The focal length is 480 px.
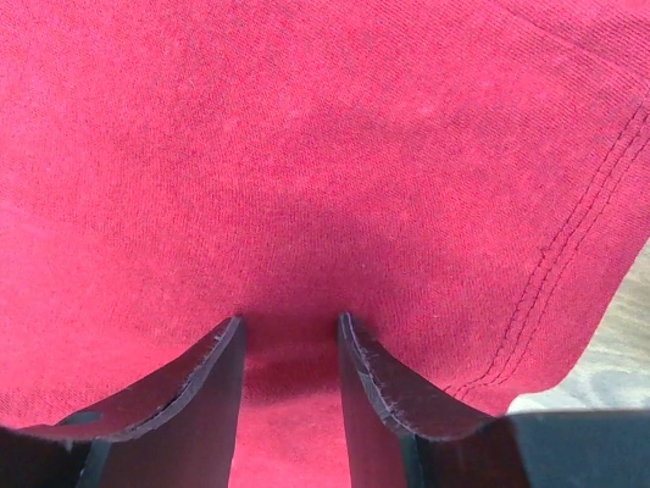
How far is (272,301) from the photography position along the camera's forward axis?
0.484 feet

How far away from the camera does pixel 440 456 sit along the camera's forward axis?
1.72 inches

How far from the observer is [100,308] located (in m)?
0.145

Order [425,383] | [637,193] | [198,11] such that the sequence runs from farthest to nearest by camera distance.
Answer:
1. [637,193]
2. [198,11]
3. [425,383]

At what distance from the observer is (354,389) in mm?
100

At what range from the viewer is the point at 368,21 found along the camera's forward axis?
0.393 feet

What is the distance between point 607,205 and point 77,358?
0.169m

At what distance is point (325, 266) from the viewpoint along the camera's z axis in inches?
5.70

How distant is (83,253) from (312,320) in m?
0.071

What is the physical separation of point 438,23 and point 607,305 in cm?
10.0

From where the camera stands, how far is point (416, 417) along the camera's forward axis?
72mm

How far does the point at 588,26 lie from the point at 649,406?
5.04 inches

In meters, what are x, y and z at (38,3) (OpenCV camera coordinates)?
(-0.067, -0.056, 0.112)

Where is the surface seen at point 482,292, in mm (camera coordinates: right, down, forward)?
(48, 15, 149)

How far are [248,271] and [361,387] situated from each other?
0.063 meters

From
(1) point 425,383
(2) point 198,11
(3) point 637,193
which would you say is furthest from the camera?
(3) point 637,193

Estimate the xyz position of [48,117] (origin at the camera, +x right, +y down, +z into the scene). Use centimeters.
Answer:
(-7.2, -3.3, 12.3)

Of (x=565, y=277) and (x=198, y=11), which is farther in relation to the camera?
(x=565, y=277)

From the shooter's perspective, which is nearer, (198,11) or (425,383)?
(425,383)

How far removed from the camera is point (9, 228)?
0.134m

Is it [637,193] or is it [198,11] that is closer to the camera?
[198,11]

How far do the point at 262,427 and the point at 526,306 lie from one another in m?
0.097

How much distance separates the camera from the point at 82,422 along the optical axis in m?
0.068
